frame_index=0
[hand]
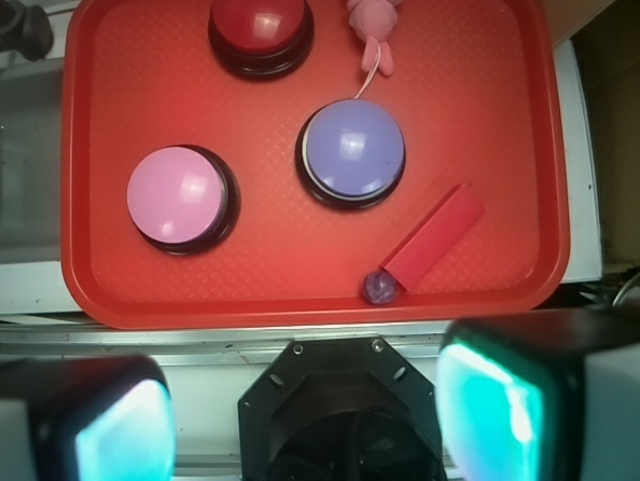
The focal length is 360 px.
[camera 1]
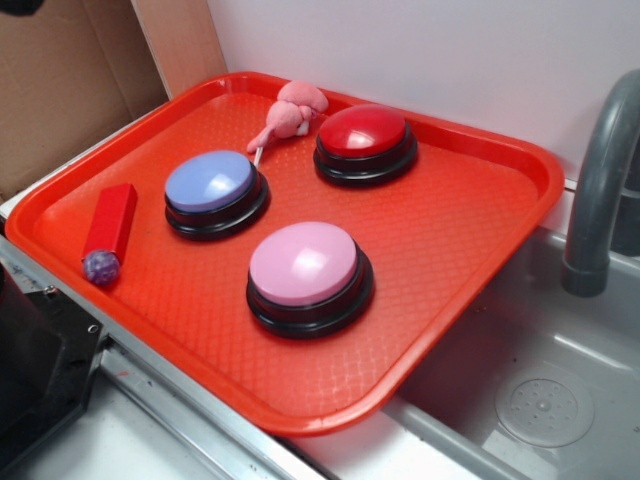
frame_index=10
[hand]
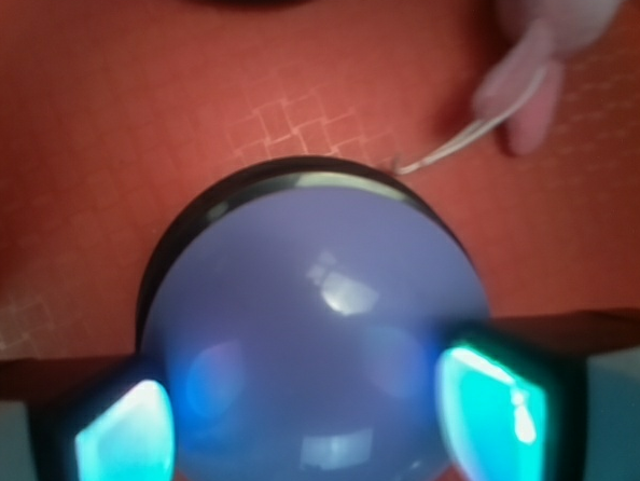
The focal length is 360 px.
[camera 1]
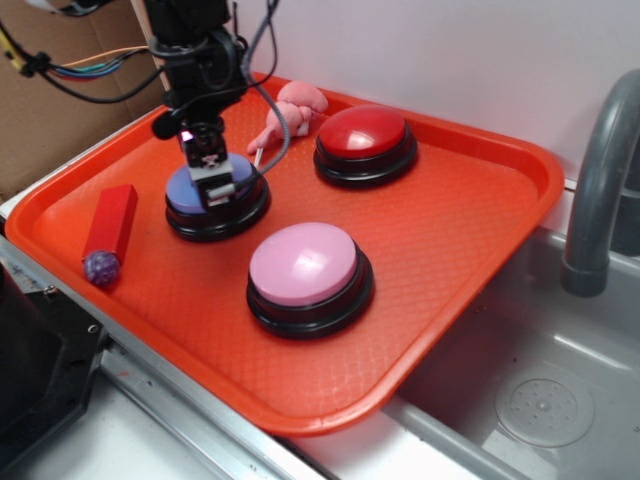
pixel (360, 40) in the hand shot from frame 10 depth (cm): 9.7
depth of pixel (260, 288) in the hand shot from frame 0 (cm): 28.9
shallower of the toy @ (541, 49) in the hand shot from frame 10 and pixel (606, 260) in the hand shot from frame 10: toy @ (541, 49) in the hand shot from frame 10
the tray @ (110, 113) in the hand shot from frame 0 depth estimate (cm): 28.8
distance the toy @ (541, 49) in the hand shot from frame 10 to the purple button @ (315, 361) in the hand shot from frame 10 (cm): 8.7
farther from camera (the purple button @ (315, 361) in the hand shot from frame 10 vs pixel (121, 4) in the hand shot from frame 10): pixel (121, 4) in the hand shot from frame 10
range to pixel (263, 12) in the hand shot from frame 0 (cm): 26.3
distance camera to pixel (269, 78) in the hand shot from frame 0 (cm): 29.0
